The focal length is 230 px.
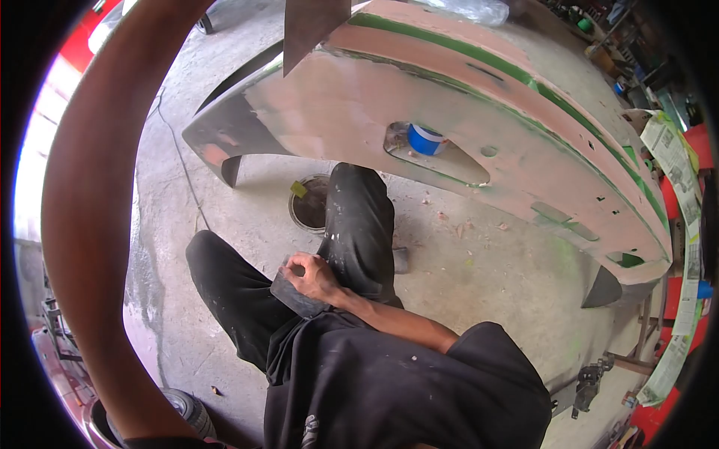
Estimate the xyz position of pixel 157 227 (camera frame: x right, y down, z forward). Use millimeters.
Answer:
(-1064, -6, 819)

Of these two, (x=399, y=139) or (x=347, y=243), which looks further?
(x=399, y=139)

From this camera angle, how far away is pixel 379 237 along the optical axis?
48.4 centimetres

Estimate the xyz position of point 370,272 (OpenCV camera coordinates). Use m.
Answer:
(0.009, 0.088, 0.463)

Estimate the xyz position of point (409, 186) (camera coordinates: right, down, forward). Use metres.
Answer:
(0.160, -0.157, 0.834)

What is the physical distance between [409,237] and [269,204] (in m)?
0.539

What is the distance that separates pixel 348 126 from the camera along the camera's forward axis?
25.7cm

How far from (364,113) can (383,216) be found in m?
0.295

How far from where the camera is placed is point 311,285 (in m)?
0.430

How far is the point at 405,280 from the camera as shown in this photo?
79.2cm

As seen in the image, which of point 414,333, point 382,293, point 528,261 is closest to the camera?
point 414,333

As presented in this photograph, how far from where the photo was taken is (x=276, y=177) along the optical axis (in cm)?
85.0

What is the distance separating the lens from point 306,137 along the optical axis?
1.003ft

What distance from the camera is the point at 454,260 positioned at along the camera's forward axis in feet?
2.609

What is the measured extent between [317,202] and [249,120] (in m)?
0.400

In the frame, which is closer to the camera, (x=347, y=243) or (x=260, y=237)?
(x=347, y=243)

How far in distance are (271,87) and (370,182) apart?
33.7 cm

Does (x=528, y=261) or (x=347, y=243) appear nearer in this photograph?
(x=347, y=243)

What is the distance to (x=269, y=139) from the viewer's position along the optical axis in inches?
13.24

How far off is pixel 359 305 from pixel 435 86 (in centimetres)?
38.4

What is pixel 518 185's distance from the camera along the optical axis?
243 mm

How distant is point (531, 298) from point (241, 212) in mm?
1267

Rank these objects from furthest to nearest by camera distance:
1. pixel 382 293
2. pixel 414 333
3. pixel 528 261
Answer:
pixel 528 261, pixel 382 293, pixel 414 333
